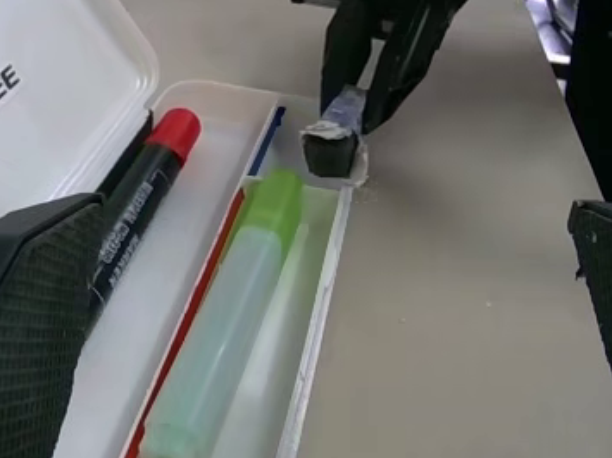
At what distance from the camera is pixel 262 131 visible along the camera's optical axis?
289 millimetres

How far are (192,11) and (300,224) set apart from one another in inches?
7.57

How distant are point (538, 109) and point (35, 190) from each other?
246 mm

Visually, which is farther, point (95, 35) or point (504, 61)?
point (504, 61)

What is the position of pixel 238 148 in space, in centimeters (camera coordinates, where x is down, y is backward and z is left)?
(-3.5, -29.3, 2.9)

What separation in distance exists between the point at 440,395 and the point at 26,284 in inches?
6.41

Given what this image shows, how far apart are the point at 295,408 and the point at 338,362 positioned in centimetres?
2.9

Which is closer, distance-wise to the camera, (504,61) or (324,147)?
(324,147)

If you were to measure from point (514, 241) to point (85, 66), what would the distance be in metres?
0.178

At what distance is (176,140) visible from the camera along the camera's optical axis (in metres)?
0.268

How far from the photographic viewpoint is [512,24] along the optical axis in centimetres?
41.1

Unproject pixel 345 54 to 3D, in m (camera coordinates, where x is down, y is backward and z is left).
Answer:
(-0.072, -0.277, -0.016)

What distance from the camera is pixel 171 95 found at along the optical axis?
1.035 feet

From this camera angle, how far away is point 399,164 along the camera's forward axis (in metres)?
0.299

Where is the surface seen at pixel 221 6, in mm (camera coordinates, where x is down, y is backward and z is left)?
(-133, -396, 50)

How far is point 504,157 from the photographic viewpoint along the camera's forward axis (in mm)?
311

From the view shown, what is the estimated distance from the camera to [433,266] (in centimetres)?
25.4

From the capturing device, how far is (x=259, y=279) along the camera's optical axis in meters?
0.227

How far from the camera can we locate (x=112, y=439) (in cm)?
18.6

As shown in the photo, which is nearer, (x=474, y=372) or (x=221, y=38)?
(x=474, y=372)
